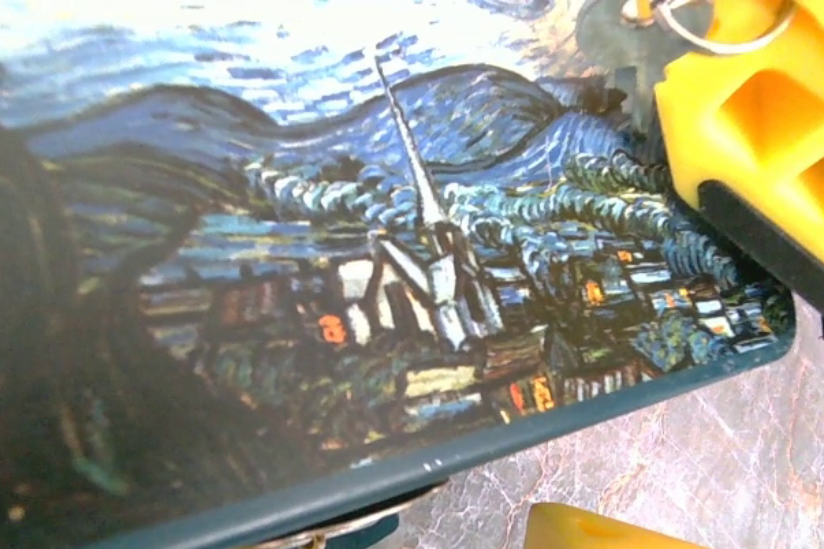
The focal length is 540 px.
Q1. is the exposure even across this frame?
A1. No, the top and the lower right are very bright and washed out, while the left side is dark.

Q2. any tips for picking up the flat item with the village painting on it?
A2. Grip it gently by its dark edges so the printed face doesn't get scratched.

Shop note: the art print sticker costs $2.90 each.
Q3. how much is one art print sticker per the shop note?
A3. $2.90

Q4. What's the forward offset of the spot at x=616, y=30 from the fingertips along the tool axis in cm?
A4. 1.1

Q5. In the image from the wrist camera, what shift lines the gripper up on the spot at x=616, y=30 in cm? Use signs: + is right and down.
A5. (2.9, -7.7)

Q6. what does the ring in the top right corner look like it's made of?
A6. It looks like shiny silver-coloured metal.

